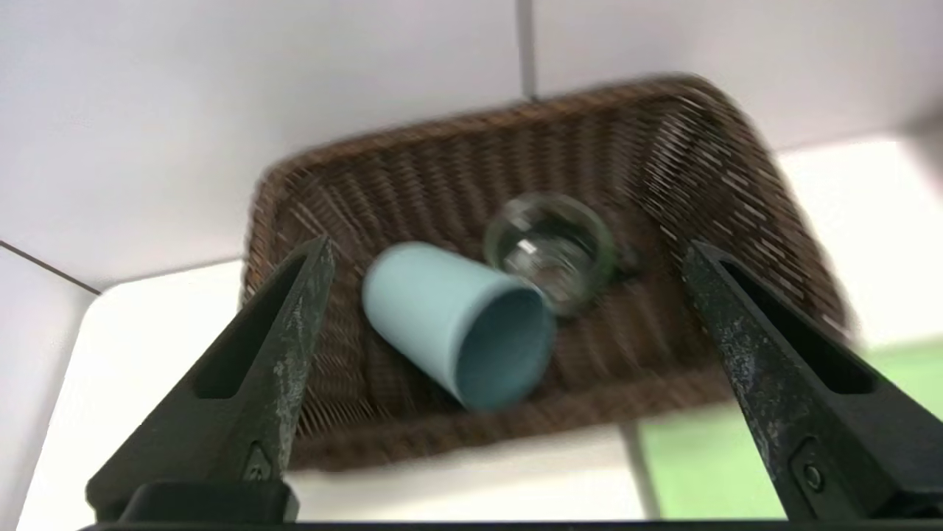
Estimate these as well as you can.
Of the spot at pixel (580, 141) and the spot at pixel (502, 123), the spot at pixel (502, 123) is higher.
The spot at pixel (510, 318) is 2.4 in above the tabletop.
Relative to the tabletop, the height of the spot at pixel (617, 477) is 0.0 in.
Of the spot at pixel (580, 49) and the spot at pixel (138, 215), the spot at pixel (138, 215) is lower.
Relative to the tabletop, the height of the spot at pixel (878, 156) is 0.0 in.
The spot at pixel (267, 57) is 6.9 in above the tabletop.
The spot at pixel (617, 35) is 5.5 in above the tabletop.
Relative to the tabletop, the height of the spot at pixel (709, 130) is 3.7 in.
